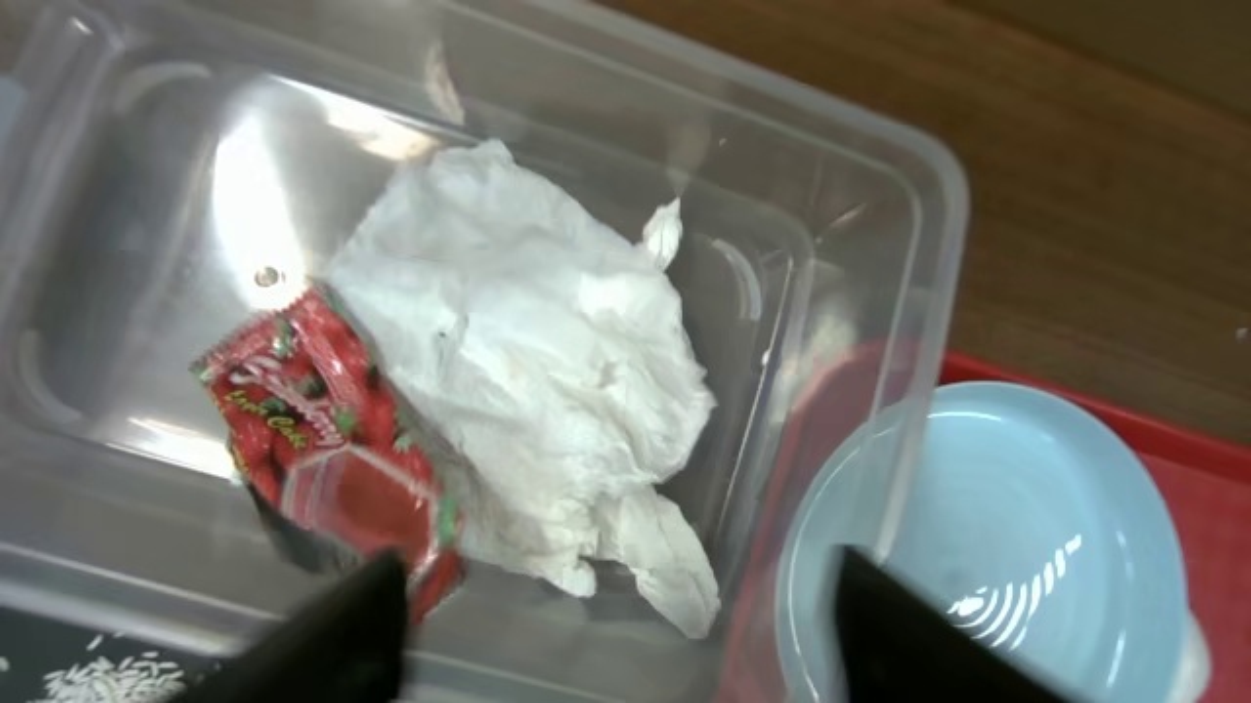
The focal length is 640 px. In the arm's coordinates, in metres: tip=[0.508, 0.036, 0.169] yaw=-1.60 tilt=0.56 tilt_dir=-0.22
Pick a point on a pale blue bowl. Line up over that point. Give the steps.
Pale blue bowl: at (1036, 549)
Spot straight below the gripper: (579, 481)
Gap right in the image ~ 0.199 m
Gap up in the image ~ -0.032 m
Image right, in the arm's axes = (cos(yaw), sin(yaw)) = (cos(-1.60), sin(-1.60)) = (-0.029, -1.000)
Image up, in the arm's axes = (-sin(yaw), cos(yaw)) = (1.000, -0.029)
Move = gap right * image right + gap up * image up = 0.199 * (-0.029, -1.000) + (-0.032) * (1.000, -0.029) = (-0.038, -0.198) m
New position = tip + move = (0.508, 0.036) + (-0.038, -0.198) = (0.470, -0.162) m
Distance to move = sqrt((-0.038)**2 + (-0.198)**2) = 0.202 m
Lined up before moving (within 0.02 m)? 0.202 >= 0.02, so no
